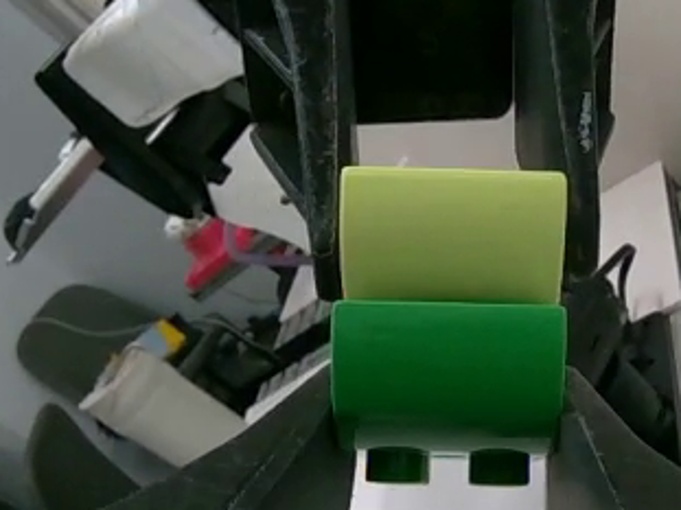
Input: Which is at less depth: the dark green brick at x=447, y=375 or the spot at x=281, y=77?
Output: The dark green brick at x=447, y=375.
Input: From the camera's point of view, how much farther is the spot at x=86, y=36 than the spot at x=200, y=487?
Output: 0.375 m.
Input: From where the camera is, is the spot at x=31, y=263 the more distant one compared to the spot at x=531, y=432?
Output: Yes.
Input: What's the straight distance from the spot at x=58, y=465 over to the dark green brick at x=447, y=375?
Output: 1.960 m.
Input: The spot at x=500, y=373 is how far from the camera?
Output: 0.115 m.
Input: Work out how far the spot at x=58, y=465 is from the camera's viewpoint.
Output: 1.929 m.
